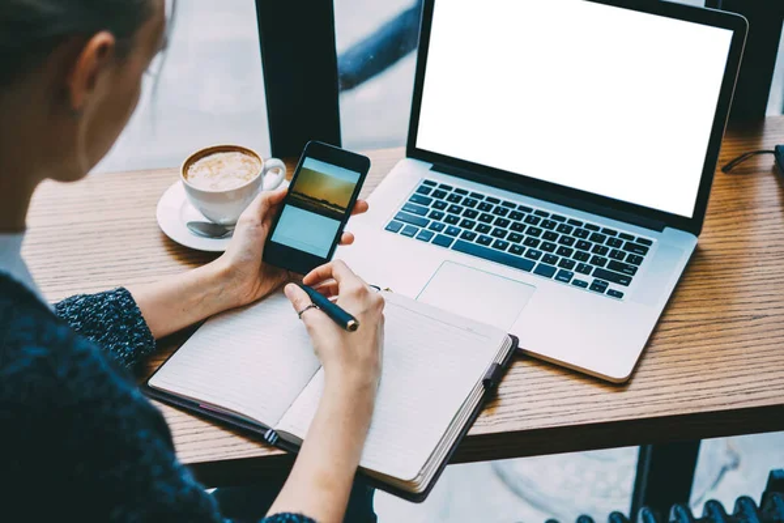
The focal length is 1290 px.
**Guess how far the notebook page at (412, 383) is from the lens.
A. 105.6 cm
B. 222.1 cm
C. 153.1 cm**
A. 105.6 cm

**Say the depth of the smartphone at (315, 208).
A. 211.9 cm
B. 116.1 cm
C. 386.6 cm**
B. 116.1 cm

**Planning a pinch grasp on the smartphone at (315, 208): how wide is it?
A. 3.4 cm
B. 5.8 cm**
B. 5.8 cm

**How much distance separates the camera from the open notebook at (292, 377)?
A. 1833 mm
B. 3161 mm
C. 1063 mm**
C. 1063 mm

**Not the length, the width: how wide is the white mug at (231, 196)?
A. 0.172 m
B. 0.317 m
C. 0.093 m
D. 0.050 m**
C. 0.093 m

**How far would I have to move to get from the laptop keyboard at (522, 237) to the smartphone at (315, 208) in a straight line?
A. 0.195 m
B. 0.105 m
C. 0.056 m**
A. 0.195 m

